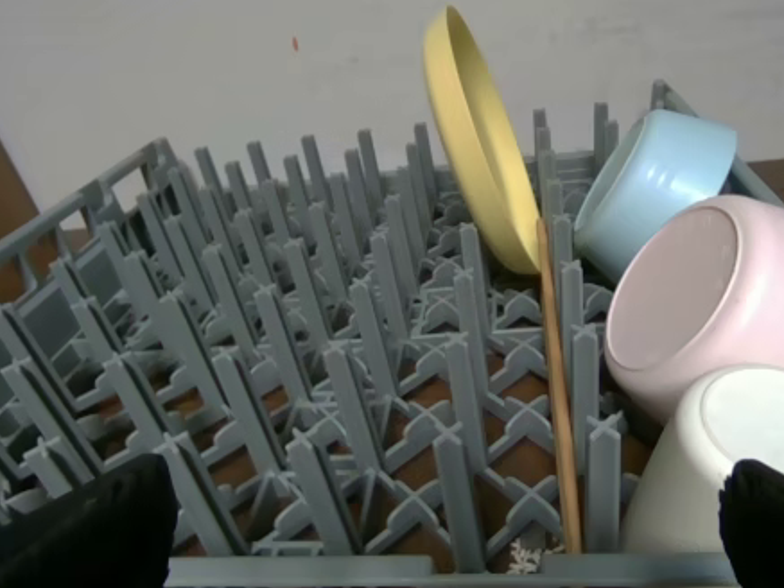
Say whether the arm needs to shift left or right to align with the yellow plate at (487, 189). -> Right.
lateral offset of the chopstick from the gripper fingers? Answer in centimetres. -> Right 5.4 centimetres.
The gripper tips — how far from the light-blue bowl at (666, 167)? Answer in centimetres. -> 27.0 centimetres.
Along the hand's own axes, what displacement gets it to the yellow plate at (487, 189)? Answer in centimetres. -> Right 2.1 centimetres; down 2.1 centimetres; forward 23.3 centimetres.
